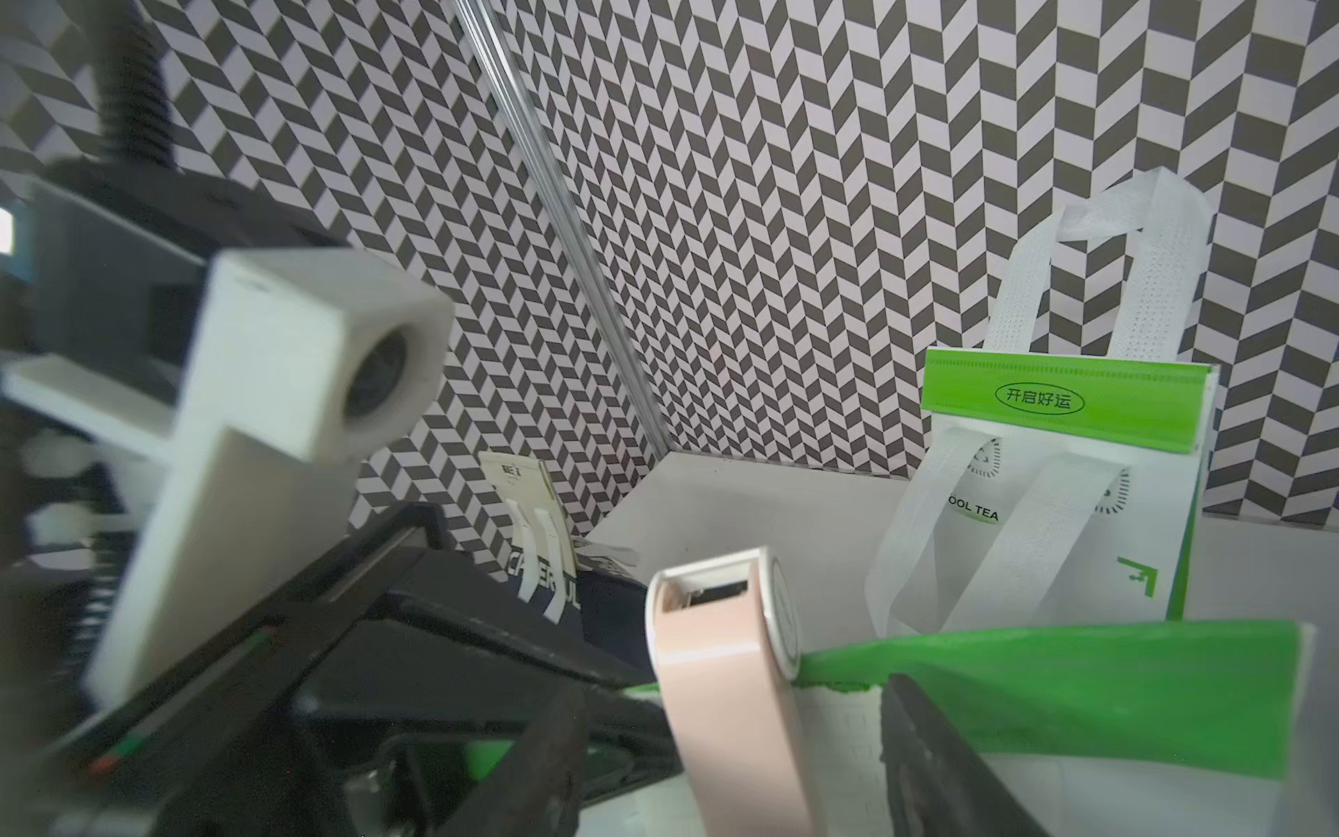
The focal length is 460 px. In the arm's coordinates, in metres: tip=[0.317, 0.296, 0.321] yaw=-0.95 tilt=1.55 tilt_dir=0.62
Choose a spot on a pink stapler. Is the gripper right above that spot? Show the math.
Pink stapler: pixel (725, 672)
Where the gripper would land: (710, 704)
Error right in the picture ≈ 0.006 m
Error up in the picture ≈ 0.000 m
Picture right, in the arm's axes = (cos(yaw), sin(yaw)) = (cos(-0.95), sin(-0.95)) = (0.582, -0.813)
Picture up, in the arm's axes = (-sin(yaw), cos(yaw)) = (0.813, 0.582)
Move = error right × picture right + error up × picture up = 0.006 × (0.582, -0.813) + 0.000 × (0.813, 0.582) = (0.003, -0.005) m
Target = tip + move = (0.317, 0.296) + (0.003, -0.005) = (0.320, 0.291) m
Length of the move = √(0.003² + (-0.005)²) = 0.006 m
Lined up (within 0.02 m)? 0.006 < 0.02, so yes
